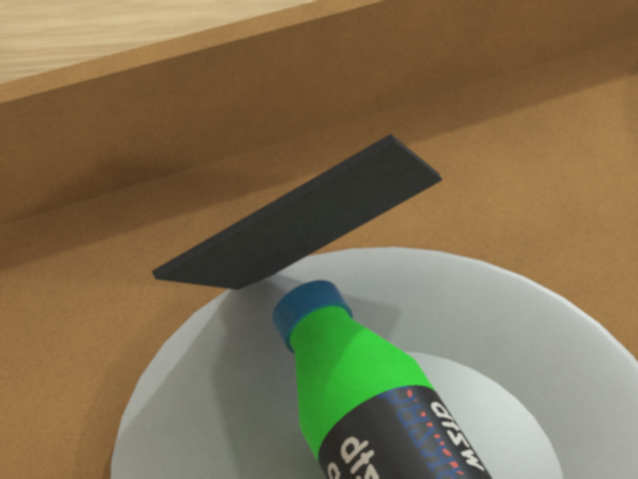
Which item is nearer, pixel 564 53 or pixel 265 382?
pixel 265 382

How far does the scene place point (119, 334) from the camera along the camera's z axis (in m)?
0.517

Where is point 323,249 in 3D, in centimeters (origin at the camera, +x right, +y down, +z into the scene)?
(0.2, 0.5, 55.4)

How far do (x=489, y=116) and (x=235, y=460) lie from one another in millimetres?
243

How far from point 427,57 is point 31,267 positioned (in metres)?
0.222

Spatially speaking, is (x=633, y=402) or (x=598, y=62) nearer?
(x=633, y=402)

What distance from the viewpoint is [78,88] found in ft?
1.706

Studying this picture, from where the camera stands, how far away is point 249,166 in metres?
0.589

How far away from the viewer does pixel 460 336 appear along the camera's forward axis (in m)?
0.513

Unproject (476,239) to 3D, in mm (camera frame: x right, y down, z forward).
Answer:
(74, 0, 561)

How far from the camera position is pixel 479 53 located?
2.034 feet

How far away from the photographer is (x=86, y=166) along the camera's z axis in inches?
21.83

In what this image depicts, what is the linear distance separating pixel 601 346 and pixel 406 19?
0.186 m

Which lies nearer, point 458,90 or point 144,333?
point 144,333

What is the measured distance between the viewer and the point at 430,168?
47.9cm

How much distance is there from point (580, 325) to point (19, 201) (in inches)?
10.23

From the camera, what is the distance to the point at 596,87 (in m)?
0.637
